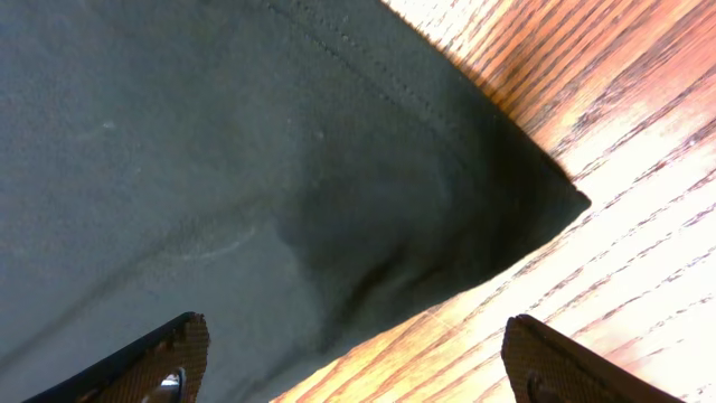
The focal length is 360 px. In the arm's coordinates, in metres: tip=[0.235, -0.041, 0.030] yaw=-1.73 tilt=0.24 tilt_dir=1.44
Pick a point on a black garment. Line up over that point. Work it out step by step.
Black garment: at (270, 177)
Spot straight below the gripper: (381, 253)
Offset right in the picture ≈ -0.040 m
Offset up in the picture ≈ 0.024 m
Picture right, in the arm's axes = (cos(yaw), sin(yaw)) = (cos(-1.73), sin(-1.73)) = (-0.159, -0.987)
Picture up, in the arm's axes = (-sin(yaw), cos(yaw)) = (0.987, -0.159)
Move = offset right * picture right + offset up * picture up = -0.040 * (-0.159, -0.987) + 0.024 * (0.987, -0.159) = (0.030, 0.036) m
Goal = tip + move = (0.235, -0.041) + (0.030, 0.036) = (0.265, -0.005) m
Length of the move = sqrt(0.030^2 + 0.036^2) = 0.047 m
Already lined up (within 0.02 m)? 0.047 >= 0.02, so no
